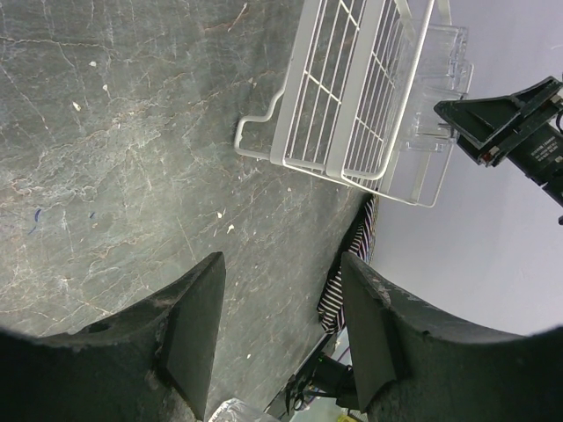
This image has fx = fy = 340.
Align with the dish rack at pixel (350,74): left or right?
Right.
how far do the fingers have to go forward to get to the dish rack
Give it in cm.
Roughly 16.5 centimeters.
